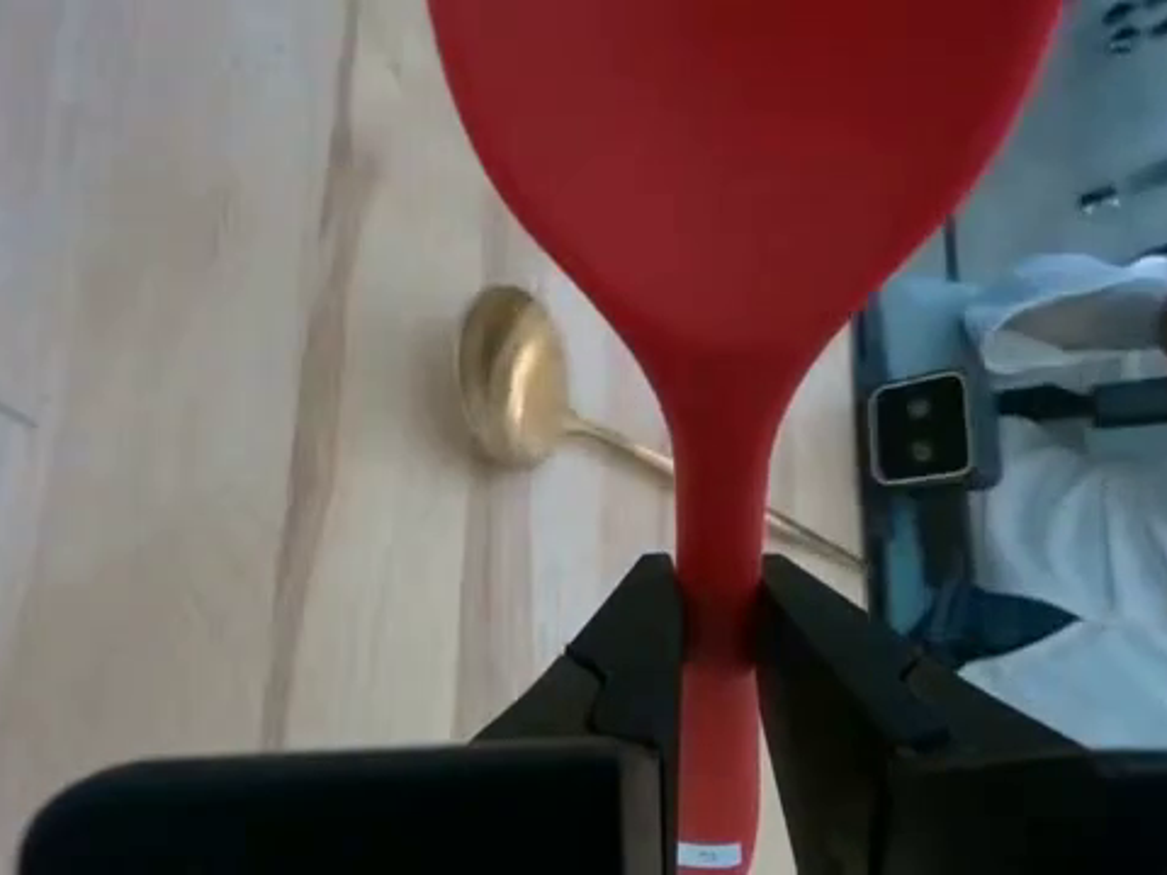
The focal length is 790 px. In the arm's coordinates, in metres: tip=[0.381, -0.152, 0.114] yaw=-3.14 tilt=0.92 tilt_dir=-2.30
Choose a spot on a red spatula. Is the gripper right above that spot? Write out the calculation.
Red spatula: at (720, 638)
Spot straight below the gripper: (376, 622)
Offset right in the image ≈ -0.010 m (as if seen from straight overhead; perspective puts the point's pixel right of the landing spot)
Offset up in the image ≈ -0.008 m
Image right, in the arm's axes = (cos(yaw), sin(yaw)) = (cos(-3.14), sin(-3.14)) = (-1.000, -0.002)
Image up, in the arm's axes = (-sin(yaw), cos(yaw)) = (0.002, -1.000)
Move = offset right * image right + offset up * image up = -0.010 * (-1.000, -0.002) + (-0.008) * (0.002, -1.000) = (0.010, 0.008) m
Target = tip + move = (0.381, -0.152) + (0.010, 0.008) = (0.391, -0.144) m
Length of the move = sqrt(0.010^2 + 0.008^2) = 0.013 m
Lined up (within 0.02 m)? 0.013 < 0.02, so yes
